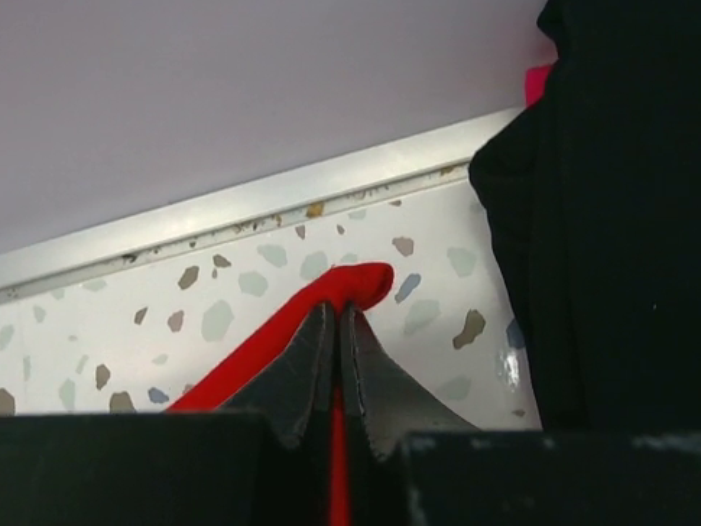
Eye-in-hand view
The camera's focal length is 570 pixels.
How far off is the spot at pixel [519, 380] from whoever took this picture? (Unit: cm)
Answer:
It's roughly 25.0cm from the lens.
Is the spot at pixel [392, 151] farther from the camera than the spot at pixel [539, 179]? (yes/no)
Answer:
Yes.
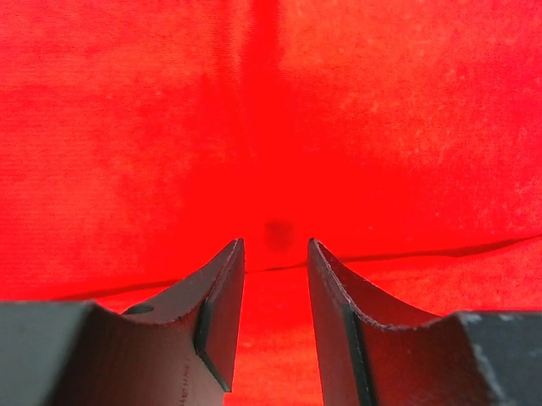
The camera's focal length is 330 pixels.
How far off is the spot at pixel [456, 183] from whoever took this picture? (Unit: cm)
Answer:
It's roughly 16.9cm from the lens.
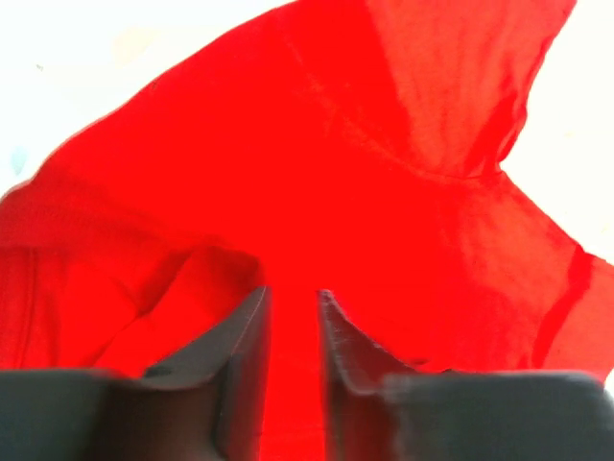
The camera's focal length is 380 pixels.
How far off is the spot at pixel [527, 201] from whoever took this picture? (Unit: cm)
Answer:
It's roughly 30.8cm from the lens.
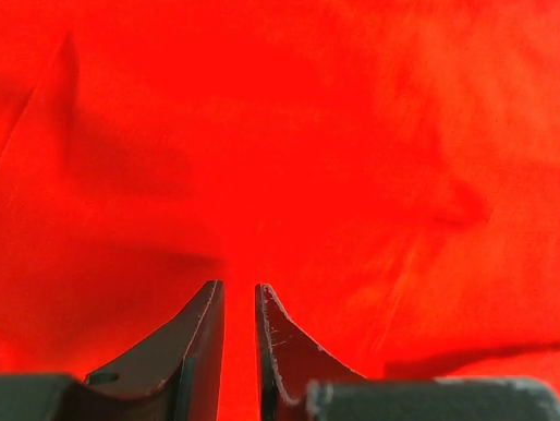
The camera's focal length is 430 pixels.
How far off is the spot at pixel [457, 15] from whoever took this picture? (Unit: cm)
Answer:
It's roughly 18.4cm from the lens.
